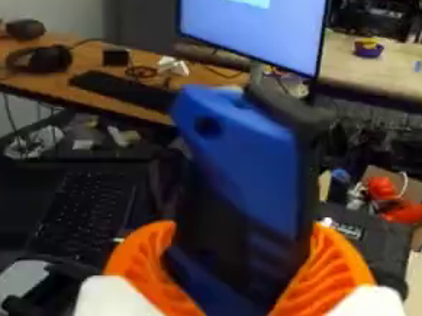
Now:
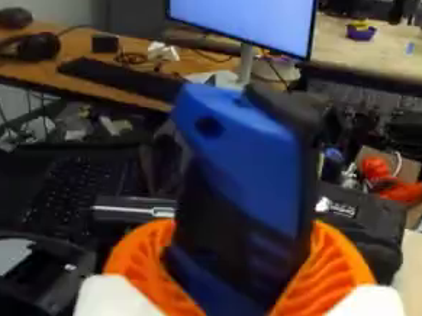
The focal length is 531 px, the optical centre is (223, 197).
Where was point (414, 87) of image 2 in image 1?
[420, 105]
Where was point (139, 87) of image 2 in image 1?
[149, 101]
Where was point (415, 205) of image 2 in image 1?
[420, 226]
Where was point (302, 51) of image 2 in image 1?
[311, 69]
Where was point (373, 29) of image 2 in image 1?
[381, 47]
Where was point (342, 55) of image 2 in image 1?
[350, 72]
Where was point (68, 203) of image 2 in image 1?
[79, 219]
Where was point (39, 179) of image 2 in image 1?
[51, 193]
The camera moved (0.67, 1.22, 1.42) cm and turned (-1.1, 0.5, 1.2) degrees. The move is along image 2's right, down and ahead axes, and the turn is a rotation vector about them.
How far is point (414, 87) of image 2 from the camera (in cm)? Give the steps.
In image 1: (420, 105)
Lens distortion: small
Corrected for the turn = (420, 105) rotated by (1.1, -0.5, -1.2) degrees = (413, 91)
Parallax in y = 91 - 87 = 4 px, too small to triangulate
Depth ≈ 212.2 cm
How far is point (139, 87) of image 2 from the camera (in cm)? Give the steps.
In image 1: (149, 101)
Lens distortion: small
Corrected for the turn = (149, 101) rotated by (1.1, -0.5, -1.2) degrees = (142, 92)
Parallax in y = 92 - 87 = 5 px, too small to triangulate
Depth ≈ 160.7 cm
